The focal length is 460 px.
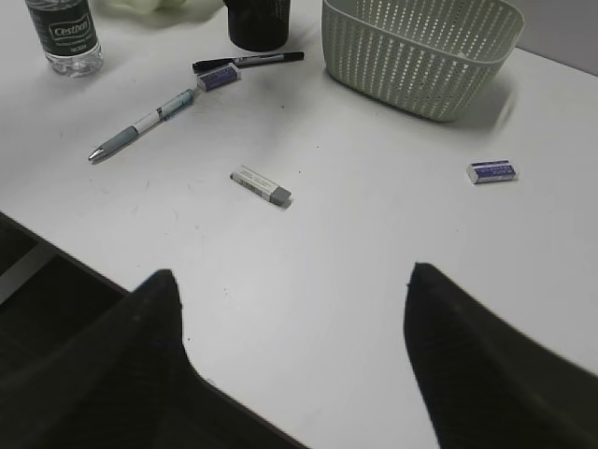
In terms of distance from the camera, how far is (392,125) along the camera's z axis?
19.80 inches

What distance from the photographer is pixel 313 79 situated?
54.1 centimetres

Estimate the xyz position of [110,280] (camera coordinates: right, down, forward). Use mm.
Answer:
(-149, 57, 361)

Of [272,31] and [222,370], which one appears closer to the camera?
[222,370]

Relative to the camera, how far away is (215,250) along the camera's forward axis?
385mm

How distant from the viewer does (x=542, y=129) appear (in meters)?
0.52

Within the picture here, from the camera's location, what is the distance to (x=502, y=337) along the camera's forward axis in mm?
84

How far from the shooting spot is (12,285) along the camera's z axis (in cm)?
112.9

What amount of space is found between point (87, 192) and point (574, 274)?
433mm

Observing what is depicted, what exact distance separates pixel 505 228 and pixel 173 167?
316 mm

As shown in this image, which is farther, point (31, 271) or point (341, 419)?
point (31, 271)

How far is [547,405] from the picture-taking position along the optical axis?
0.208 feet

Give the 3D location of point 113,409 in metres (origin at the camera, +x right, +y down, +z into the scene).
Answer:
(-0.032, 0.035, 0.079)

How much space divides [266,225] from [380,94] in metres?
0.21

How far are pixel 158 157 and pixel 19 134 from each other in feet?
0.45

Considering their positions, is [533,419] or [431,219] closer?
[533,419]

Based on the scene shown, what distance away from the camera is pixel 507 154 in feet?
1.61
